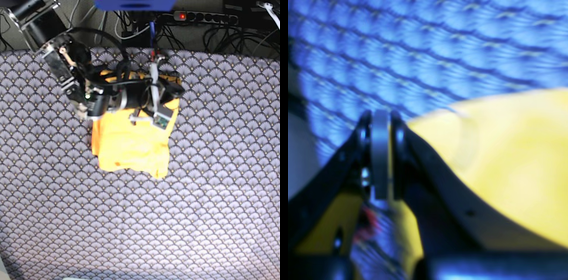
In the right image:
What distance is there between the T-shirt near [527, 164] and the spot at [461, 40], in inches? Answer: That's roughly 4.5 in.
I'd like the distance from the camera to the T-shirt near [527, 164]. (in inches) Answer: About 6.6 in from the camera.
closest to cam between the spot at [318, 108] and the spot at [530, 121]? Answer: The spot at [530, 121], I think.
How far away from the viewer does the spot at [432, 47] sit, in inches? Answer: That's 7.6 in.
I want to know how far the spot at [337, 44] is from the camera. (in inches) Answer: That's 8.3 in.
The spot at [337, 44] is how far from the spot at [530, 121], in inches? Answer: Approximately 7.6 in.
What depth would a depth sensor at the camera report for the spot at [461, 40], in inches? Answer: The spot at [461, 40] sits about 7.5 in away.
